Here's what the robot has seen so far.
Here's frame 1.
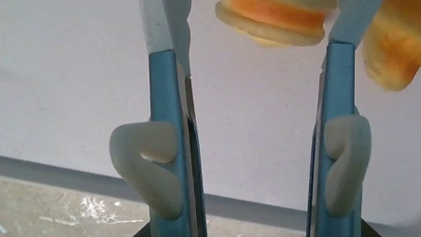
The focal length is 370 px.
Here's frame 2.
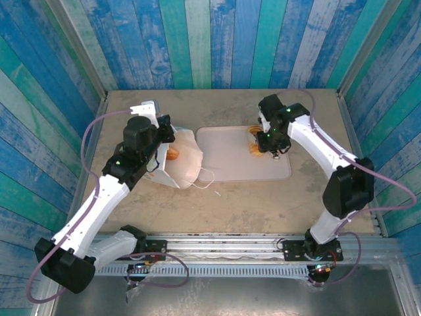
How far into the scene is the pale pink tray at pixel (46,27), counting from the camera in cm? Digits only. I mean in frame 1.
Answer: 21.9
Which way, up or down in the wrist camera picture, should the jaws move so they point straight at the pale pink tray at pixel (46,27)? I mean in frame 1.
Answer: up
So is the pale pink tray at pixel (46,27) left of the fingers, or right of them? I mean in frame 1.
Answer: left
